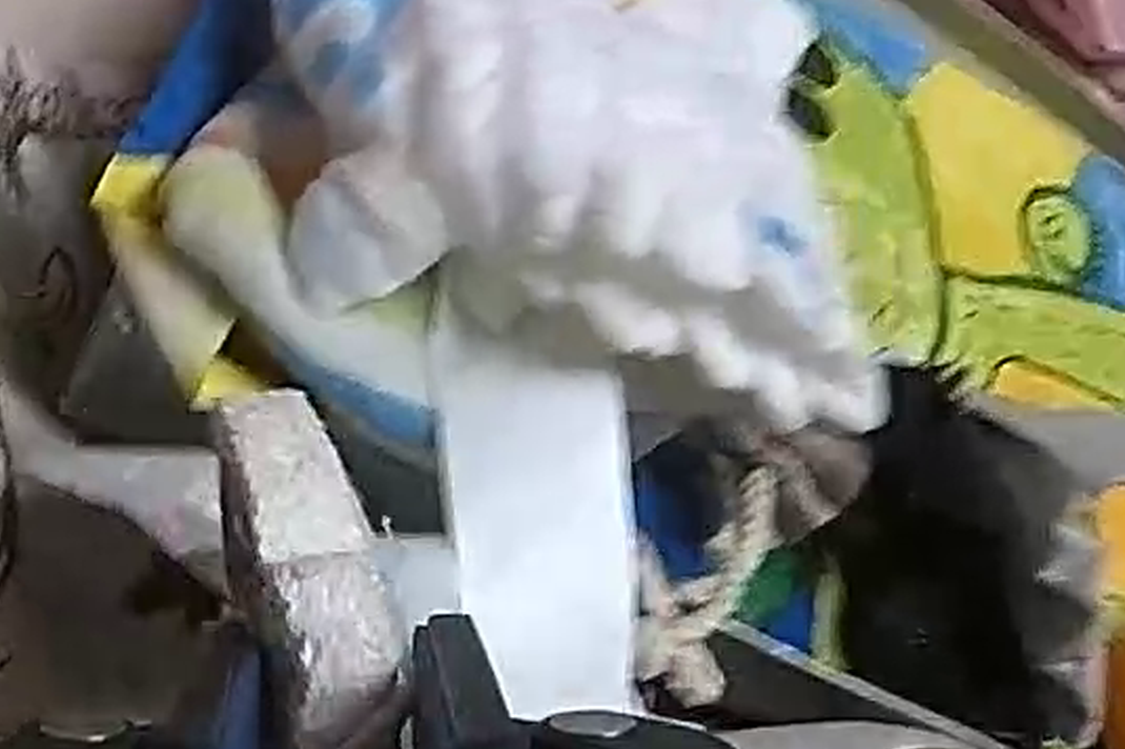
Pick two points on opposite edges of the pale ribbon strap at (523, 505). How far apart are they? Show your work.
Real size ≈ 3.2 cm
Edges: (445, 513), (634, 496)
Size in pixels = √((634 − 445)² + (513 − 496)²) = 190 px
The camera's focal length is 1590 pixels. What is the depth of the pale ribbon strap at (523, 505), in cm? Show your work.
Depth = focal length × real size / size in pixels = 1590 × 3.2 / 190 = 26.8 cm
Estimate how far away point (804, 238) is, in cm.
25.6
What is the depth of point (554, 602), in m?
0.254
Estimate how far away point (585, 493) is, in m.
0.259
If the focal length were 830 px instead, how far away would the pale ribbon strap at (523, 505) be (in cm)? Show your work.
Depth = focal length × real size / size in pixels = 830 × 3.2 / 190 = 14.0 cm
